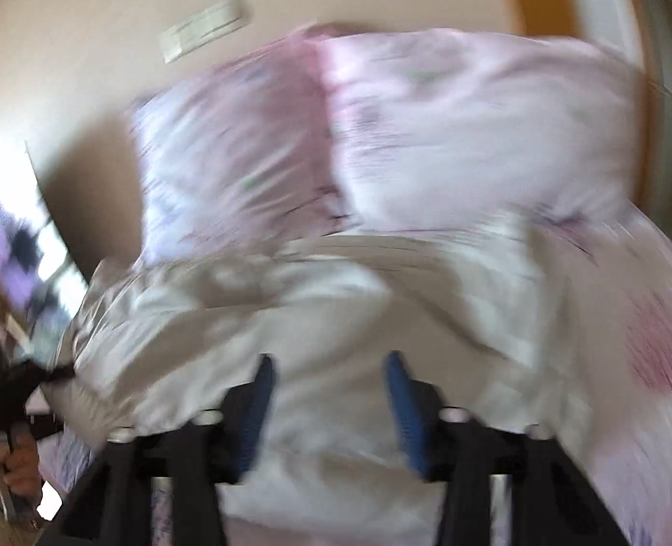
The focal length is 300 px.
[request] How far back from the lens is pixel x=264, y=88? Answer in inches.
[reply] 16.8
[request] How far back from the lens is pixel x=464, y=171? Answer in inches.
[reply] 14.8
[request] How far back from the lens is pixel x=523, y=82? Answer in inches.
[reply] 11.3
[request] How far back from the lens is pixel x=461, y=163? Answer in inches.
[reply] 14.6
[request] How far back from the lens is pixel x=472, y=73? Answer in inches.
[reply] 12.3
[request] How far back from the lens is pixel x=404, y=51? Answer in inches.
[reply] 12.9
[request] How far apart are pixel x=401, y=93 and pixel x=461, y=163 in real space, point to point? Answer in inches.
[reply] 5.3
[request] What's the camera's distance to pixel x=401, y=93? Answer in inches.
[reply] 14.6
